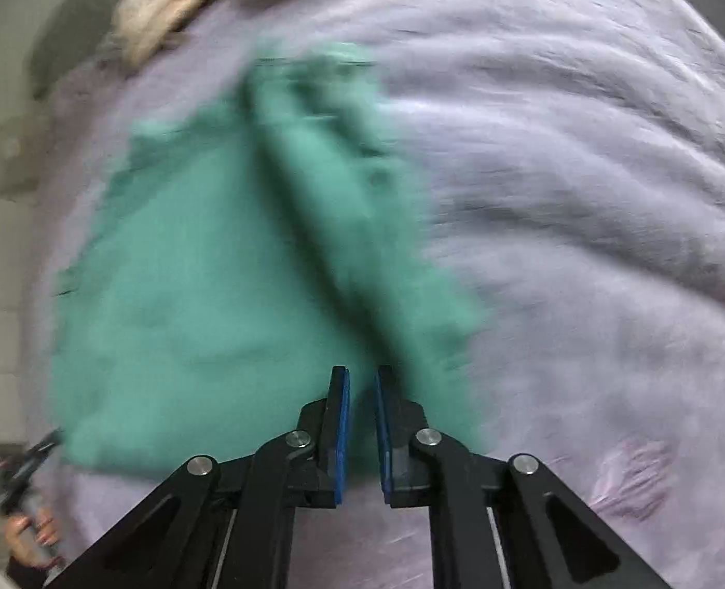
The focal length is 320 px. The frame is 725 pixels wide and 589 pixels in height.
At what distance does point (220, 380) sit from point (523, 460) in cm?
13.1

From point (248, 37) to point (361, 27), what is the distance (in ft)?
0.560

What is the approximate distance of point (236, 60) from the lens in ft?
0.871

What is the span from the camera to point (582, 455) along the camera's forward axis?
0.103 metres

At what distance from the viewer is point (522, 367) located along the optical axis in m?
0.125

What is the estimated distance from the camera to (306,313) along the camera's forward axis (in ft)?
0.459

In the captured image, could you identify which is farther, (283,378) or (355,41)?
(355,41)

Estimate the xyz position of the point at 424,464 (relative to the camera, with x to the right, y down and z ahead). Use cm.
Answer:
(1.6, 4.3, 7.1)

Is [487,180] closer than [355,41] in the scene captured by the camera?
Yes

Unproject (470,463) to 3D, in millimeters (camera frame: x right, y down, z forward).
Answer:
(27, 41, 67)

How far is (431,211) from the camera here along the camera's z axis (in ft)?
0.490

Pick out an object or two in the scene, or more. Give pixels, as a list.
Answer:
- garment (208,279)

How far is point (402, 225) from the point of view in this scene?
147 mm

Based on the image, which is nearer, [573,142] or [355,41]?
[573,142]

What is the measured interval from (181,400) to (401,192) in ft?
0.510

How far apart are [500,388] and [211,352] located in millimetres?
134

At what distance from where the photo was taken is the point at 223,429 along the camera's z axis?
5.17 inches

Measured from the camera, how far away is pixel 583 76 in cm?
13.2
